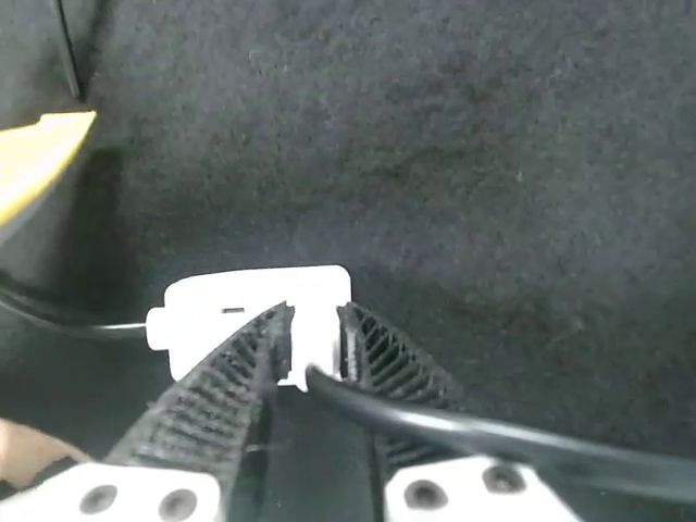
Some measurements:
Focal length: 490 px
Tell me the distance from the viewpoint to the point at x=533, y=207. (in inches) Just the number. 5.1
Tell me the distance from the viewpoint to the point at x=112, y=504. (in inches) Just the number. 2.9
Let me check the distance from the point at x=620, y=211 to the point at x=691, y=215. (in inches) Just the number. 0.7
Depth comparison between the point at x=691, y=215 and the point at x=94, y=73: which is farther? point at x=94, y=73
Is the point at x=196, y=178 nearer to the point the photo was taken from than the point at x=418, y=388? No.
